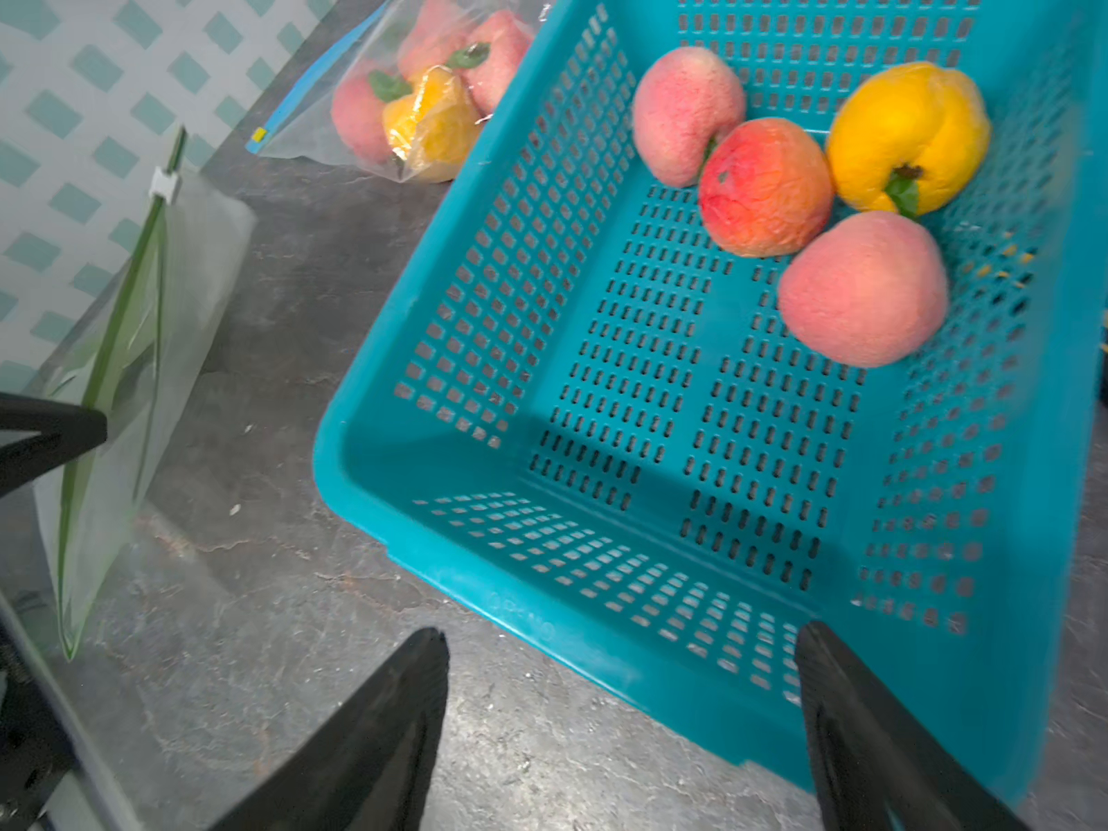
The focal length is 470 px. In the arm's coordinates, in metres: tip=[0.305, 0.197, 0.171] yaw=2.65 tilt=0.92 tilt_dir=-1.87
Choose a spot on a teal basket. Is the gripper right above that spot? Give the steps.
Teal basket: pixel (658, 486)
Spot straight below the gripper: (664, 655)
Gap right in the image ~ -0.016 m
Gap up in the image ~ 0.077 m
Image right, in the arm's axes = (cos(yaw), sin(yaw)) = (cos(2.65), sin(2.65)) = (-0.882, 0.472)
Image up, in the arm's axes = (-sin(yaw), cos(yaw)) = (-0.472, -0.882)
Move = gap right * image right + gap up * image up = -0.016 * (-0.882, 0.472) + 0.077 * (-0.472, -0.882) = (-0.022, -0.075) m
Target = tip + move = (0.305, 0.197) + (-0.022, -0.075) = (0.283, 0.122) m
Distance to move = sqrt((-0.022)**2 + (-0.075)**2) = 0.078 m
Lined up (within 0.02 m)? 0.078 >= 0.02, so no
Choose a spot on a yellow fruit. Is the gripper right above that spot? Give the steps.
Yellow fruit: pixel (912, 128)
Spot straight below the gripper: (664, 655)
Gap right in the image ~ 0.127 m
Gap up in the image ~ 0.218 m
Image right, in the arm's axes = (cos(yaw), sin(yaw)) = (cos(2.65), sin(2.65)) = (-0.882, 0.472)
Image up, in the arm's axes = (-sin(yaw), cos(yaw)) = (-0.472, -0.882)
Move = gap right * image right + gap up * image up = 0.127 * (-0.882, 0.472) + 0.218 * (-0.472, -0.882) = (-0.215, -0.132) m
Target = tip + move = (0.305, 0.197) + (-0.215, -0.132) = (0.090, 0.065) m
Distance to move = sqrt((-0.215)**2 + (-0.132)**2) = 0.252 m
Lined up (within 0.02 m)? 0.252 >= 0.02, so no
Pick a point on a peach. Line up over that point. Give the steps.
Peach: pixel (690, 91)
Spot straight below the gripper: (664, 655)
Gap right in the image ~ 0.022 m
Gap up in the image ~ 0.277 m
Image right, in the arm's axes = (cos(yaw), sin(yaw)) = (cos(2.65), sin(2.65)) = (-0.882, 0.472)
Image up, in the arm's axes = (-sin(yaw), cos(yaw)) = (-0.472, -0.882)
Move = gap right * image right + gap up * image up = 0.022 * (-0.882, 0.472) + 0.277 * (-0.472, -0.882) = (-0.150, -0.234) m
Target = tip + move = (0.305, 0.197) + (-0.150, -0.234) = (0.155, -0.037) m
Distance to move = sqrt((-0.150)**2 + (-0.234)**2) = 0.278 m
Lined up already (within 0.02 m)? 0.278 >= 0.02, so no
